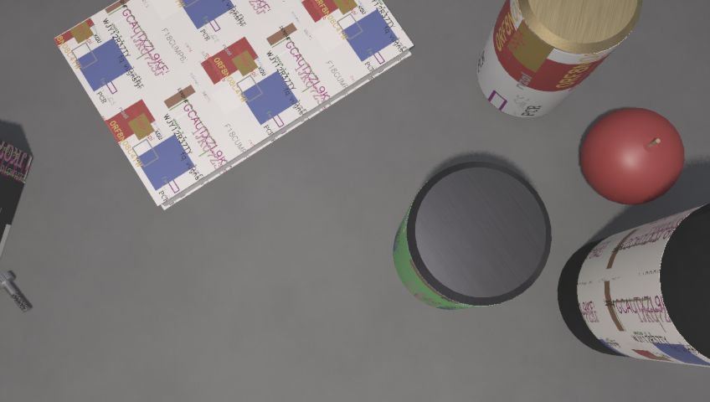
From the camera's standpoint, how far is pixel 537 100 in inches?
17.02

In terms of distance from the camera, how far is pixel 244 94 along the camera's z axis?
1.495 feet

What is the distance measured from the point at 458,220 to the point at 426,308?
0.386 ft

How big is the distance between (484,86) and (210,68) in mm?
183

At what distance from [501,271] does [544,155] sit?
0.151m

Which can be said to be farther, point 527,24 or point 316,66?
point 316,66

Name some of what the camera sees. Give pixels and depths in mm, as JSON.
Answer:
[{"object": "bolt", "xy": [12, 291], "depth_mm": 440}, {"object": "can", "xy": [472, 238], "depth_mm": 347}]

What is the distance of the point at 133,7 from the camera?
0.465 meters

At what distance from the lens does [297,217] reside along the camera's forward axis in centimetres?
45.9

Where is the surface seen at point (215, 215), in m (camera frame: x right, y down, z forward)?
(-0.092, 0.010, 0.459)

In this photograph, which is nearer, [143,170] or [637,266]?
[637,266]

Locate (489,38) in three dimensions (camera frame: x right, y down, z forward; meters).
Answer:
(0.084, -0.102, 0.434)

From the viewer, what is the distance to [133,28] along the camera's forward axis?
0.463 m

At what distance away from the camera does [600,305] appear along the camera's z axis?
377 mm

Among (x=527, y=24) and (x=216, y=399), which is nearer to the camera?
(x=527, y=24)

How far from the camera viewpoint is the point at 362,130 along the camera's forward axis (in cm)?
47.0

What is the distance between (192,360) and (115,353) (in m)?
0.050

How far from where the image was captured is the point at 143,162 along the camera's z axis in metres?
0.447
